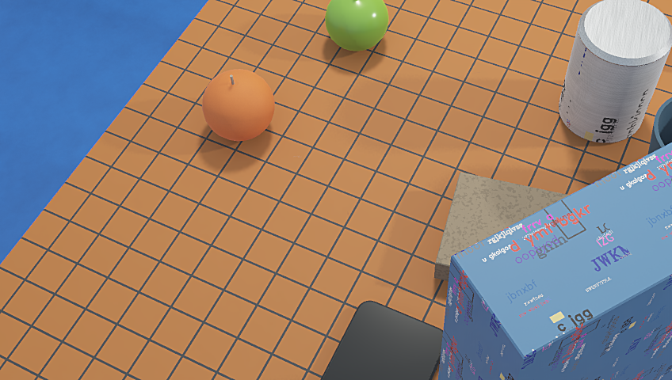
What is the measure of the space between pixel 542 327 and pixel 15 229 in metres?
1.31

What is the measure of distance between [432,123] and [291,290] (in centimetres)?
20.6

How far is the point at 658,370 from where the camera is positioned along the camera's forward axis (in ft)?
1.72

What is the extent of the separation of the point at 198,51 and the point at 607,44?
1.280 ft

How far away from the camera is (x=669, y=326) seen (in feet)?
1.46

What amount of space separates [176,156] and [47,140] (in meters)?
0.92

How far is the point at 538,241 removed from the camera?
0.38 metres

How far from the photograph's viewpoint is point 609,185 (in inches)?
15.61

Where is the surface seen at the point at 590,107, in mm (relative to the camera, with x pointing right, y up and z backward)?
(214, 69, -713)

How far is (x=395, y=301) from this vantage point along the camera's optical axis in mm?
679

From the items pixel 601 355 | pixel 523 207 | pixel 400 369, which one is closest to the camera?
pixel 601 355

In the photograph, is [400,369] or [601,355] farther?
[400,369]

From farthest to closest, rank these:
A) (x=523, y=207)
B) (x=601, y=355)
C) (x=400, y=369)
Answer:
(x=523, y=207) → (x=400, y=369) → (x=601, y=355)

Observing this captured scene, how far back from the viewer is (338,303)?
681mm

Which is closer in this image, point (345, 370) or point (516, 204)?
point (345, 370)

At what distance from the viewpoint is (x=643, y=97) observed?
2.295 feet

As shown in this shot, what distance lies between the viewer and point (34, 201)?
1.53m

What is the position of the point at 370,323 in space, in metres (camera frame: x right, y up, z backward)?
(0.027, -0.104, -0.661)

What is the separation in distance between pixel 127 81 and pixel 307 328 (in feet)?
3.67

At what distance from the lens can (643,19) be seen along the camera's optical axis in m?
0.68

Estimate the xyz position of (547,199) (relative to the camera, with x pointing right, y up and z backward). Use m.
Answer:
(0.172, -0.007, -0.691)

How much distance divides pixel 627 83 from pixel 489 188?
0.448ft

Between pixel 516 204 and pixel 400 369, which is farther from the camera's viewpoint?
pixel 516 204
